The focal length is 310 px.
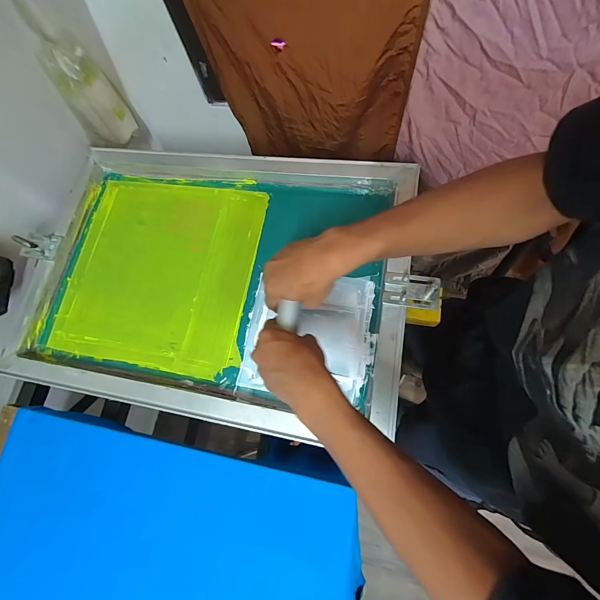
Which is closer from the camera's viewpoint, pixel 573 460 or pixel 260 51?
pixel 573 460

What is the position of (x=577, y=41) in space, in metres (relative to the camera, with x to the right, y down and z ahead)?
(0.332, -0.309, 0.376)

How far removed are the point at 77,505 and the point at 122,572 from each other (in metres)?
0.134

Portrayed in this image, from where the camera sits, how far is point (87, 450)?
571 millimetres

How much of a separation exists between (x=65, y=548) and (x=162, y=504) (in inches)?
5.53

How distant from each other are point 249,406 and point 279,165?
16.44 inches

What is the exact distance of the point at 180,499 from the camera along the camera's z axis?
0.559 m

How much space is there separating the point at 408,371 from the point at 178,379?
37.73 inches

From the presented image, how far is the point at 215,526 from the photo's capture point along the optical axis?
529 mm

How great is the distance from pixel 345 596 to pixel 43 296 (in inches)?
27.27

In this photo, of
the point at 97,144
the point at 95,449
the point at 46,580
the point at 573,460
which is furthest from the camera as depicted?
the point at 97,144

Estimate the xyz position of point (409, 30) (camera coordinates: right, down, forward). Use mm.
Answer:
(163, -401, 468)

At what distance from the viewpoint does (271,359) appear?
33.0 centimetres

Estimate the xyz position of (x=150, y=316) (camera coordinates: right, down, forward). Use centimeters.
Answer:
(-26.2, 2.8, 55.0)

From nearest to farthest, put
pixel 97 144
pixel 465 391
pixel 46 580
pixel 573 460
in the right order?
pixel 573 460 < pixel 465 391 < pixel 46 580 < pixel 97 144

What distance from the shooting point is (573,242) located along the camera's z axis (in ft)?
0.919

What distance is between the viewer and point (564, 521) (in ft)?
0.771

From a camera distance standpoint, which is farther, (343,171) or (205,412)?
(343,171)

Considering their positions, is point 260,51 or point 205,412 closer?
point 205,412

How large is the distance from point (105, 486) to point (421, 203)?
66.8 cm

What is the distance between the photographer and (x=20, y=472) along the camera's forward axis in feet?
1.747

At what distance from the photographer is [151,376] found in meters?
0.519

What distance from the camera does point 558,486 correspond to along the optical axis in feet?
0.829
